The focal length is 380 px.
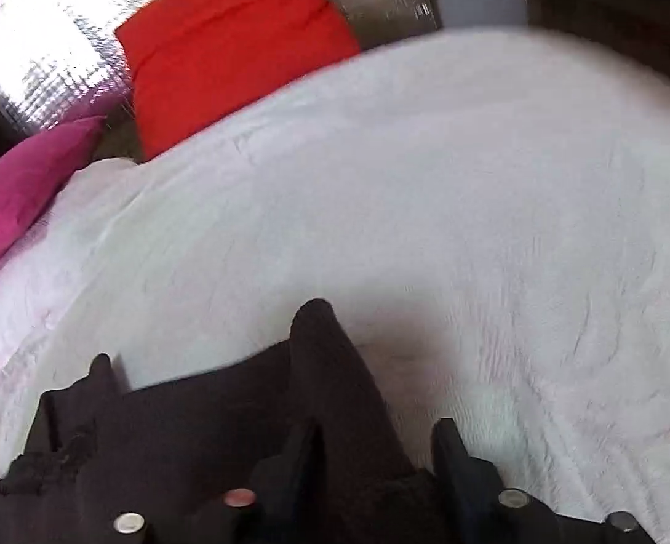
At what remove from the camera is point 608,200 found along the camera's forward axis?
159mm

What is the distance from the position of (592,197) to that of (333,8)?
51.9 centimetres

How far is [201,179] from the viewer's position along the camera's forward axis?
0.35 m

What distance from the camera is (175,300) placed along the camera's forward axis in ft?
0.82

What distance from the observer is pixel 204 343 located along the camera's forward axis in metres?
0.21

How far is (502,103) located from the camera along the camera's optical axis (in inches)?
9.70

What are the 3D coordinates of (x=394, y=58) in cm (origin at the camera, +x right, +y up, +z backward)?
(6.4, 26.3, -40.5)

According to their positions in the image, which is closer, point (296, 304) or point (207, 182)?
point (296, 304)

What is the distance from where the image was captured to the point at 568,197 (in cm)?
17.0

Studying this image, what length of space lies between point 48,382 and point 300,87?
437 millimetres

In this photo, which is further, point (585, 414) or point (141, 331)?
point (141, 331)

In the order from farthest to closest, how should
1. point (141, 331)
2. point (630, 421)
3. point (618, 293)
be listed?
point (141, 331) > point (618, 293) > point (630, 421)

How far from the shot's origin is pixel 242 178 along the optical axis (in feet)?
1.02

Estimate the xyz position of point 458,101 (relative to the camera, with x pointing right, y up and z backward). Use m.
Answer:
(0.092, 0.138, -0.266)

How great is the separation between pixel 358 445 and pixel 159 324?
0.18m

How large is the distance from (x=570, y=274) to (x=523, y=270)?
22 mm

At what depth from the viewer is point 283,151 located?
30.9cm

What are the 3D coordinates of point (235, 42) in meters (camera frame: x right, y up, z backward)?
(-0.162, 0.363, -0.502)

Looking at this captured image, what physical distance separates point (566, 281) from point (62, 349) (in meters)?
0.43

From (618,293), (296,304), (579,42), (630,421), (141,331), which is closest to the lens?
(630,421)

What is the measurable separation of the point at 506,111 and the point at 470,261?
0.473 feet

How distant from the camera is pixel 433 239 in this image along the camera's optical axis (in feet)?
0.61

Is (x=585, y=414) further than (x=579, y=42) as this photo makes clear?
No
